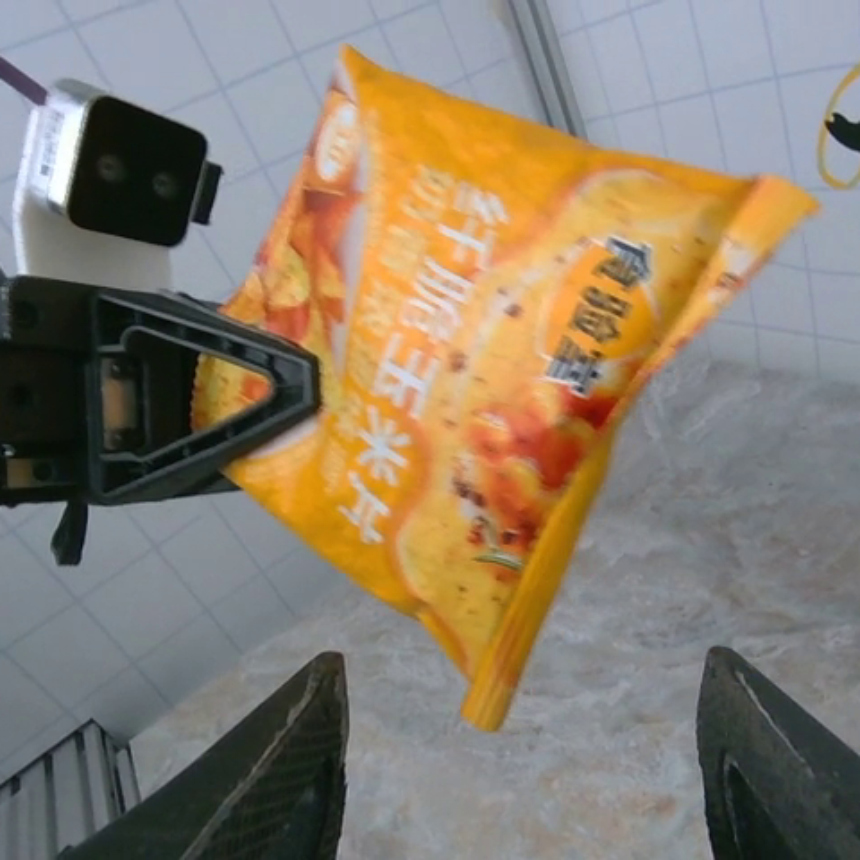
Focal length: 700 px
With respect to the gripper tips, the lateral displacement of the yellow packet at 490,276 is 0.7cm to the left.
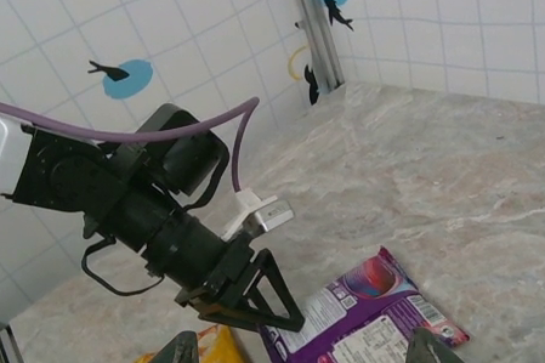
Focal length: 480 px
With respect to the gripper tips, the lateral displacement of the purple snack packet at 344,359 is 3.8cm to the right.
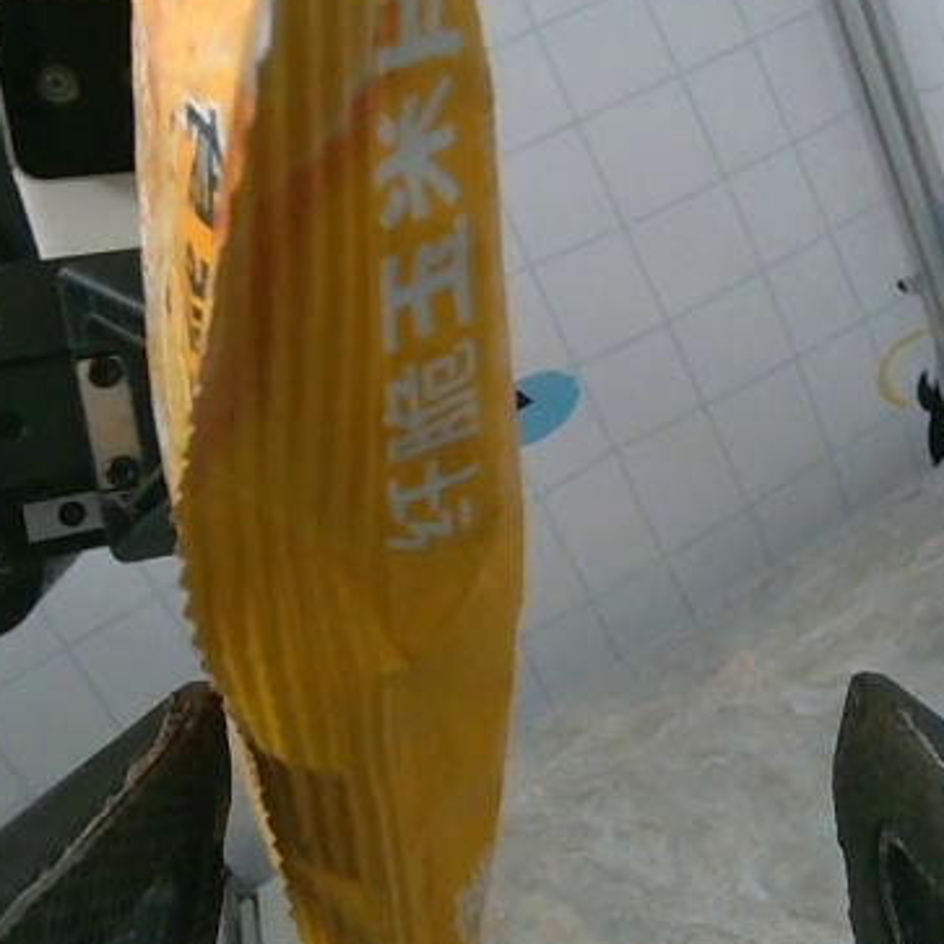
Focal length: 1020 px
With respect to the gripper tips, the lateral displacement of the yellow packet at 328,339 is 1.3cm to the left.
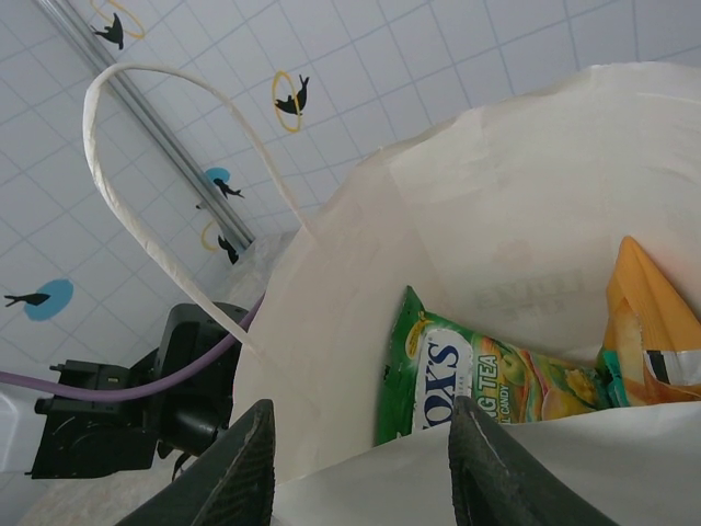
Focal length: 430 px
With respect to the gripper tips, the lateral displacement of the green packet at 441,362 is 5.0cm to the right.
